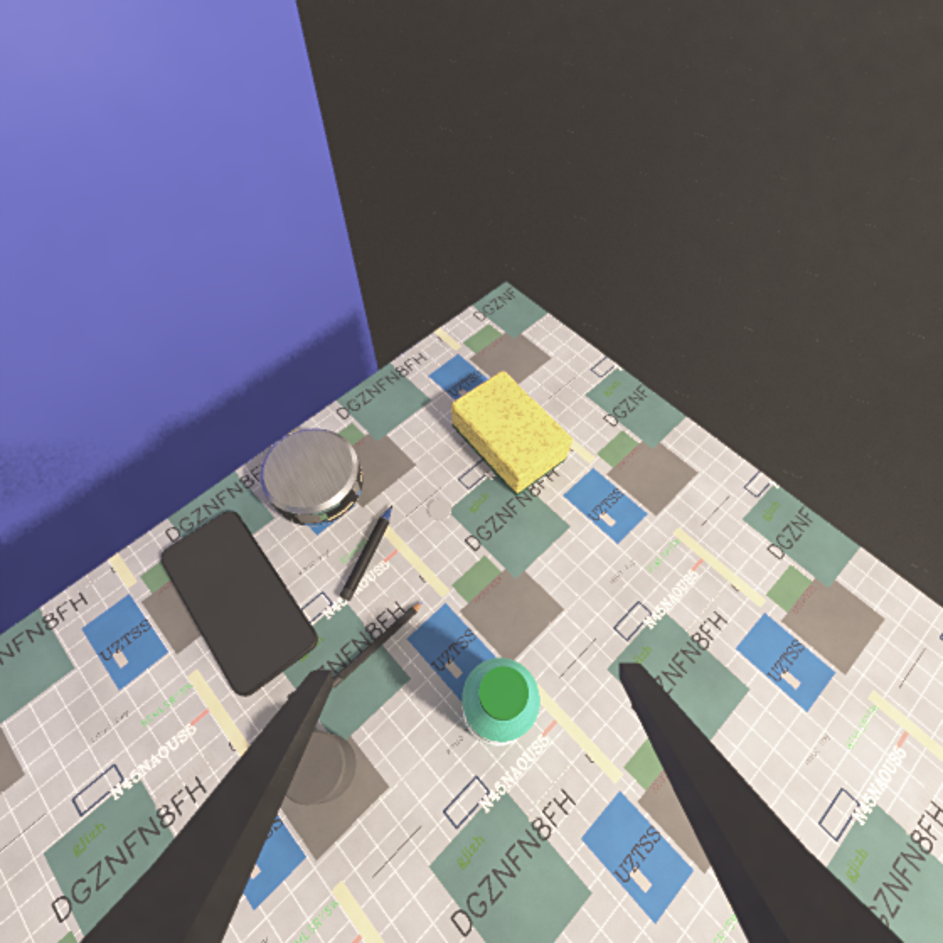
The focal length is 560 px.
Shift the hand to face the sponge: how much over and up or down? Reply in plain English. Slide 0.036 metres right and 0.034 metres up.
Which way should you move, and how far in each direction, so you point directly at the cylinder at [322, 770]? Reply in plain English. Move the gripper 0.099 metres left and 0.180 metres down.
How far ahead, along the approach direction, is the phone from the gripper fingers? Reply in plain English. Roughly 0.314 metres ahead of the tips.
I need the offset from my fingertips to the bottle along my own left/right, up/down and forward/back axes. Reply in plain English. About 0.017 metres right, 0.115 metres down and 0.186 metres forward.
Does the end effector need a leftward or rightward shift to align with the coin? Reply in plain English. Hmm, left.
